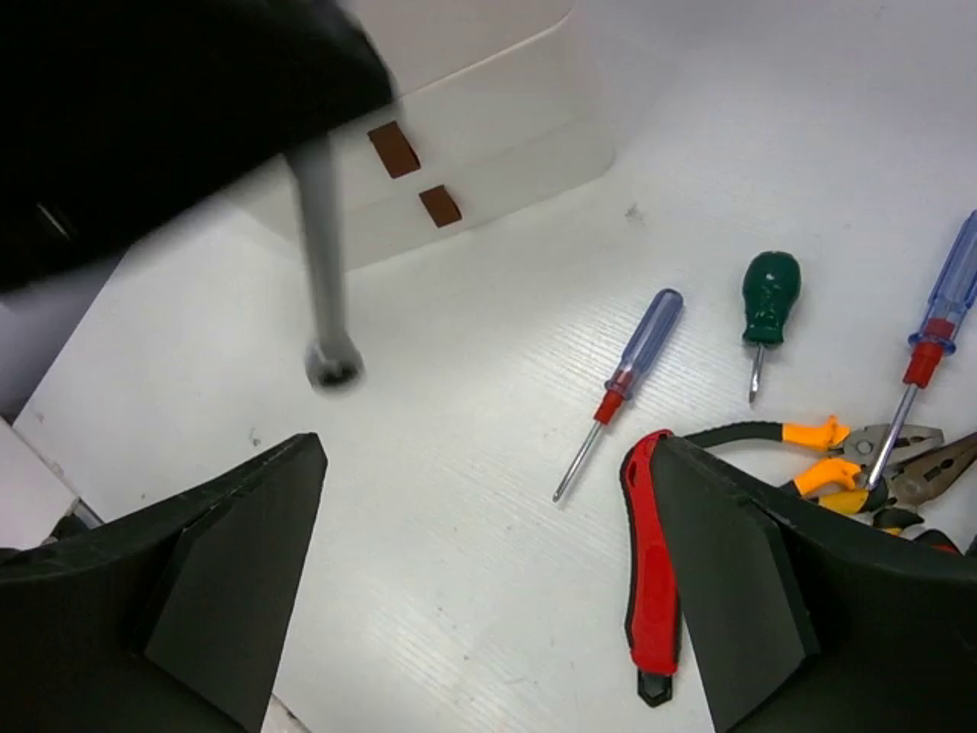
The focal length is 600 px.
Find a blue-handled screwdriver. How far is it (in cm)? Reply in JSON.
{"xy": [643, 350], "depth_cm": 39.9}
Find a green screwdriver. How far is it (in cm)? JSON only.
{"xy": [771, 283], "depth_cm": 37.0}
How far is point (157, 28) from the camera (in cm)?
10.5
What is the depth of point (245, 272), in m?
0.565
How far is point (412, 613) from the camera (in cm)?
41.5
